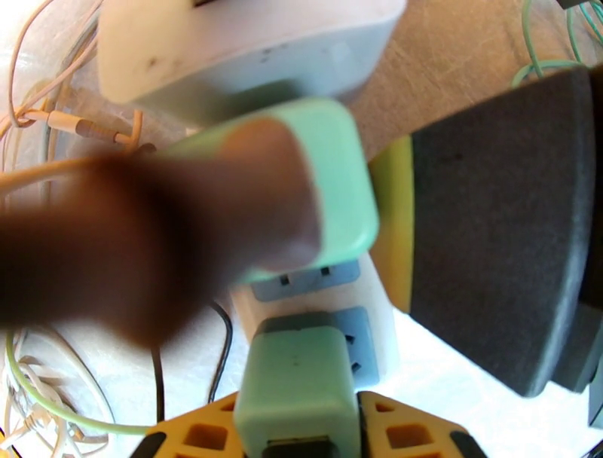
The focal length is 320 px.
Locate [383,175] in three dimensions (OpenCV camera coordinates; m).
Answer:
(0.016, -0.013, 0.061)

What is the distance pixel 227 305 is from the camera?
0.427ft

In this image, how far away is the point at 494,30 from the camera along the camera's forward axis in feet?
0.327

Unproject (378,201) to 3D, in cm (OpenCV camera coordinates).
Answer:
(1.6, -0.8, 6.5)

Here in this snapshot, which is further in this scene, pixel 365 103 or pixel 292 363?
pixel 365 103

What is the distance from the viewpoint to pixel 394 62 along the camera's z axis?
0.107m

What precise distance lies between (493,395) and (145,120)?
0.733 feet

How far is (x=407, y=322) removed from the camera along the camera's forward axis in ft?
0.423

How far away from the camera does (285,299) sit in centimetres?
9.7

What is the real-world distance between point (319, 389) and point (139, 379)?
13.2 centimetres

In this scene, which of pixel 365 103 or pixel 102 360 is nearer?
pixel 365 103

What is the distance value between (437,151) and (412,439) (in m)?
0.072

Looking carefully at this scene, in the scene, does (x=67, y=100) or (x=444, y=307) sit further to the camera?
(x=67, y=100)

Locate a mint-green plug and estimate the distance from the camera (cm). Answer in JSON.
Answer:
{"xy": [297, 380], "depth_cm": 6.5}

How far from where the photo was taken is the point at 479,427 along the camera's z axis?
0.468 ft

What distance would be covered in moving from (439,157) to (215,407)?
8.1cm

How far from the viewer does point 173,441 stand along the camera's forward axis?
0.058m

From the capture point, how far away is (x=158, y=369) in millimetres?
140
